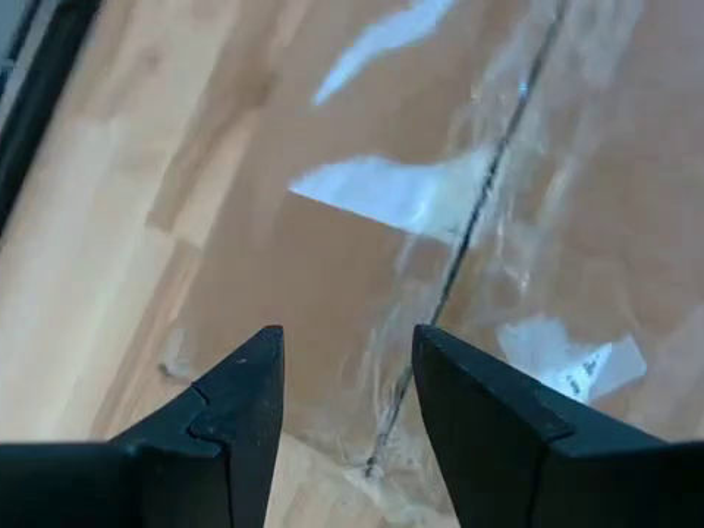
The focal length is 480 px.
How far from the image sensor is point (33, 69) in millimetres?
305

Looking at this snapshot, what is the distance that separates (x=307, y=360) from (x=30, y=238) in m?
0.22

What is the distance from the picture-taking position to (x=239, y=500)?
0.210ft

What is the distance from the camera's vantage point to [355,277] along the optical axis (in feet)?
0.98

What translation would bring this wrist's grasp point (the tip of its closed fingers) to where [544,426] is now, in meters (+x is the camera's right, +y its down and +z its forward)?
(0.025, 0.001, -0.046)

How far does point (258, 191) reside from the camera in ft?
1.01

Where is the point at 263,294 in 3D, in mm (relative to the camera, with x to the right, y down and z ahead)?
(-58, 19, 303)

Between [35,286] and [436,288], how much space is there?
27.4 cm

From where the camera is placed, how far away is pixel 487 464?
74mm

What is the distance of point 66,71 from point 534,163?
32.1 cm

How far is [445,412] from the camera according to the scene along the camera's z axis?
8.9 centimetres

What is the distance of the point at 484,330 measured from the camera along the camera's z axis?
11.47 inches

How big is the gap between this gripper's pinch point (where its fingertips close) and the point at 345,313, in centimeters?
18.9

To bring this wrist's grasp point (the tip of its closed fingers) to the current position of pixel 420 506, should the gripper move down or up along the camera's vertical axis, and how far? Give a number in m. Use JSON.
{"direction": "down", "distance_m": 0.126}

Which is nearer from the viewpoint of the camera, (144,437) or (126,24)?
(144,437)

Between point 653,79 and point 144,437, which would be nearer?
point 144,437

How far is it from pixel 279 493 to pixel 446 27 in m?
0.31

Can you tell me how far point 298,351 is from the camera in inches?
11.77

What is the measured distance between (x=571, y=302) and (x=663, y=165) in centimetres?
9.6

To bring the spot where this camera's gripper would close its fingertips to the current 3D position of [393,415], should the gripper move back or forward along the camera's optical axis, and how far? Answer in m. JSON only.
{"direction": "forward", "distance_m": 0.182}

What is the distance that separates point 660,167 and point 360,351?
0.675 feet

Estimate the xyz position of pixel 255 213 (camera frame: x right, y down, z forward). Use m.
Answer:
(-0.063, -0.033, 0.306)

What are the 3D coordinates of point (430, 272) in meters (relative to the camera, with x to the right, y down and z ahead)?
(0.047, 0.005, 0.296)

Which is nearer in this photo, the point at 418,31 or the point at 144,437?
the point at 144,437

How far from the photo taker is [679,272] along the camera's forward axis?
0.936ft
